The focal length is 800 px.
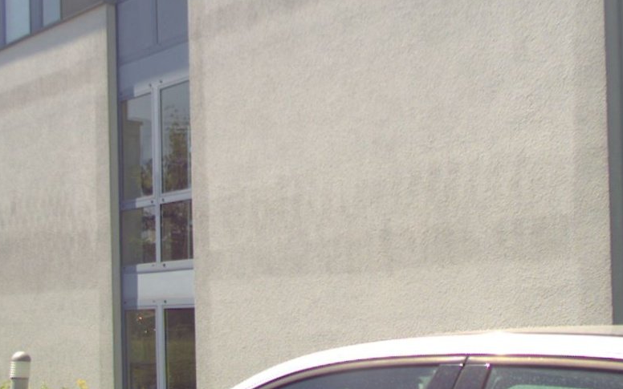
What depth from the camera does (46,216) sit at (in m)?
13.5

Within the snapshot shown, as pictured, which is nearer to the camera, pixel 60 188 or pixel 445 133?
pixel 445 133

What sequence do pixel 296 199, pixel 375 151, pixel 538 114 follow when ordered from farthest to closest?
pixel 296 199, pixel 375 151, pixel 538 114

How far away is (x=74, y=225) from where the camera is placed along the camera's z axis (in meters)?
12.9

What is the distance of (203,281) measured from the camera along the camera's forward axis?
10878 millimetres

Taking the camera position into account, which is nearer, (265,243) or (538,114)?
(538,114)

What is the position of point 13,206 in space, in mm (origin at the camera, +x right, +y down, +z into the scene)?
(-5318, 205, 14155)

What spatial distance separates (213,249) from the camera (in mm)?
10795

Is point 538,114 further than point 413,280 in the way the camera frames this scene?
No

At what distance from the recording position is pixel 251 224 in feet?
34.1

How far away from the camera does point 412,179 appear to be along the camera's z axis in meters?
8.95

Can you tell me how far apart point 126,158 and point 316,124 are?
164 inches

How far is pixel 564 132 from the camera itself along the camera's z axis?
311 inches

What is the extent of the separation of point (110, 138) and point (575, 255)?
24.9 feet

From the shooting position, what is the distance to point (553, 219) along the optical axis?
7854mm

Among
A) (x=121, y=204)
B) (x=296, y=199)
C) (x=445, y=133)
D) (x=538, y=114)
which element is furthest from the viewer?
(x=121, y=204)

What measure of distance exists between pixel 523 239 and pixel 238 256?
392cm

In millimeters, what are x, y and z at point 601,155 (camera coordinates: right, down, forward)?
(2690, -338, 7654)

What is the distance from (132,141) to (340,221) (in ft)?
16.0

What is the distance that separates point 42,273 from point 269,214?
523cm

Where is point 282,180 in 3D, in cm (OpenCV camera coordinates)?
(-36, -16, 1013)

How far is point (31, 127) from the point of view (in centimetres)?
1393

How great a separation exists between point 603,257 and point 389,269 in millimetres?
2358
